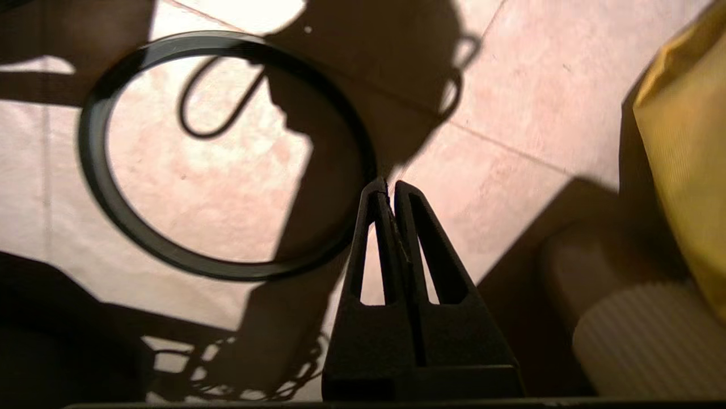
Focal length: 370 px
In this photo, does the spot at <59, 131> lie less than 18 cm from the point the shot was taken from?
A: Yes B: No
Answer: B
Length of the straight line joining the spot at <705, 281> and the spot at <84, 188>?
A: 23 cm B: 36 cm C: 57 cm
Answer: C
Depth reading at the spot at <410, 154>?
A: 69 cm B: 35 cm
Answer: B
Give the depth of the spot at <307, 205> relative to the camera.
A: 81 cm B: 37 cm C: 17 cm D: 174 cm
Answer: B
Checking: how far is the spot at <671, 284> from my camera right now?
A: 34 cm B: 71 cm
Answer: A
The spot at <618, 149> is how far from the camera?
A: 38 cm B: 77 cm
Answer: A
From the camera, how far is the spot at <84, 188>?
A: 34 cm B: 65 cm
Answer: A
Looking at this photo, what's the depth of the spot at <705, 281>?
A: 68 cm B: 32 cm C: 47 cm D: 22 cm
Answer: B
